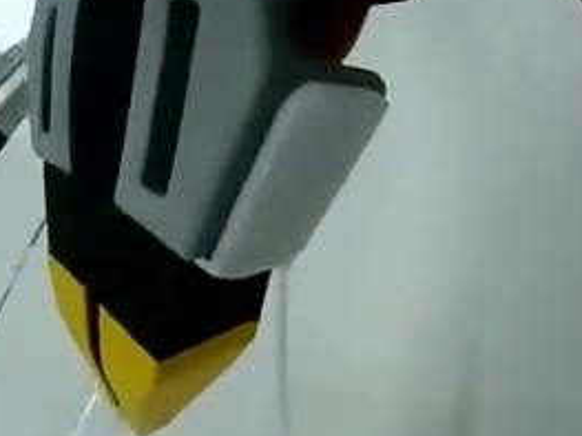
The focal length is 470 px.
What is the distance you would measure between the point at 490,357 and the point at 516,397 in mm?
21

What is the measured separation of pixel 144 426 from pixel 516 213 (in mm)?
194

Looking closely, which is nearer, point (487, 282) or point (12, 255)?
point (487, 282)

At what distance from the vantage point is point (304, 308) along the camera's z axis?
23.7 cm

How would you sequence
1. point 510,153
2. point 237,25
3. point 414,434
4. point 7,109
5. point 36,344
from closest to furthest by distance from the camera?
point 237,25
point 414,434
point 510,153
point 36,344
point 7,109

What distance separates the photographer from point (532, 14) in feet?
1.070

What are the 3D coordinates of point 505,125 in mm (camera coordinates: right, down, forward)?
(126, -61, 257)

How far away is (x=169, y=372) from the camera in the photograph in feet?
0.271

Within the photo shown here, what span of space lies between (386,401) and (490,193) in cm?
12.0

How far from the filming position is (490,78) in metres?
0.292

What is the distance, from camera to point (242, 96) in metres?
0.053

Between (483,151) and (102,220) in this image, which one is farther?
(483,151)

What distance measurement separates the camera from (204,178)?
0.059 m

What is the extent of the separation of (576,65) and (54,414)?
437mm

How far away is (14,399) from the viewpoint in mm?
321

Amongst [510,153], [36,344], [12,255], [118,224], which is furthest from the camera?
[12,255]

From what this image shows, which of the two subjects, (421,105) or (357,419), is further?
(421,105)

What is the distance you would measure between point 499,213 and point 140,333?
19.2 centimetres

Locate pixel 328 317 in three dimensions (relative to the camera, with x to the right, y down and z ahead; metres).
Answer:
(0.019, 0.049, 0.226)

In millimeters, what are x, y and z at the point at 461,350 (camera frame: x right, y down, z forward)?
(72, 53, 182)

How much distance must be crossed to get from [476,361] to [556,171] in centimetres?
11.4

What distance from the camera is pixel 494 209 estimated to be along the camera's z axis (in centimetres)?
22.2

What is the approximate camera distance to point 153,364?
79 mm
